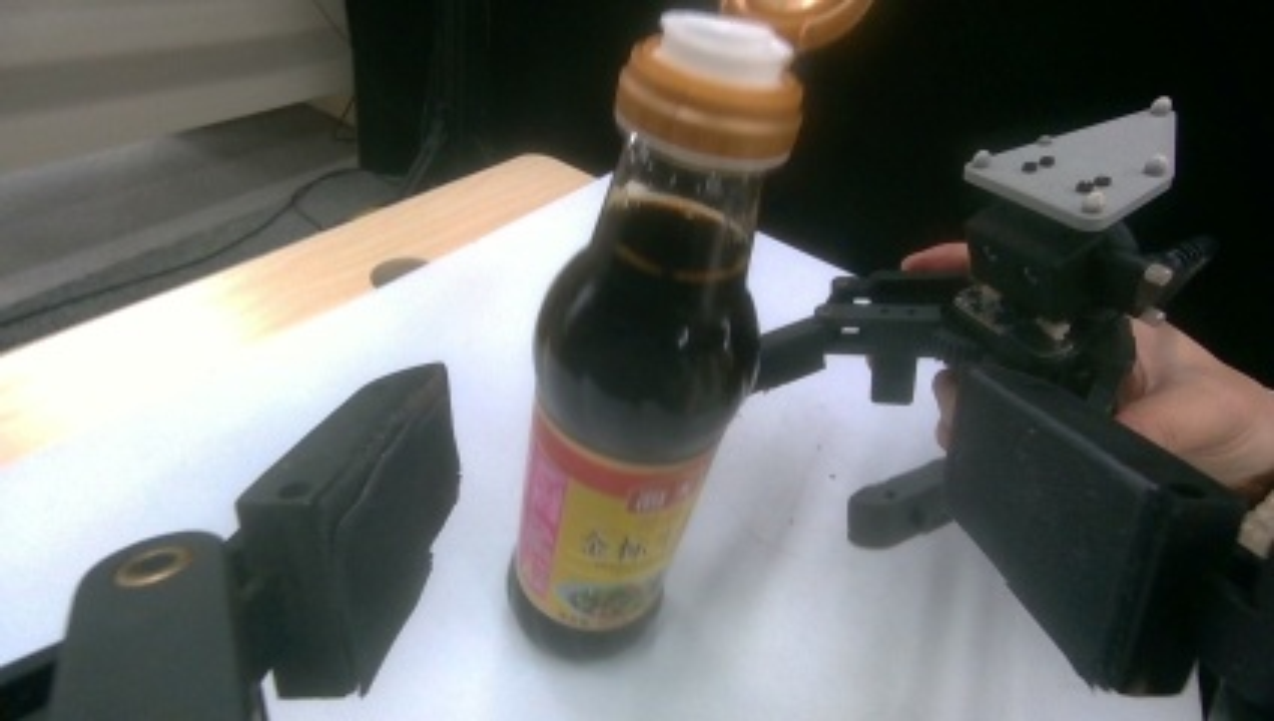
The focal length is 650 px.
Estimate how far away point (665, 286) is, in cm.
15.6
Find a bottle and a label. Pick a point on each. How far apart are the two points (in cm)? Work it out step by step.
Bottle: pixel (647, 337), depth ≈ 16.3 cm
Label: pixel (608, 509), depth ≈ 19.6 cm
Gap in the image plane ≈ 5.2 cm
Depth gap = 19.6 - 16.3 = 3.3 cm
Total distance = sqrt(gap in the image plane^2 + depth gap^2) = sqrt(5.2^2 + 3.3^2) = 6.2 cm
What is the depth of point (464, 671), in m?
0.259
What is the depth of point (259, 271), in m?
0.443
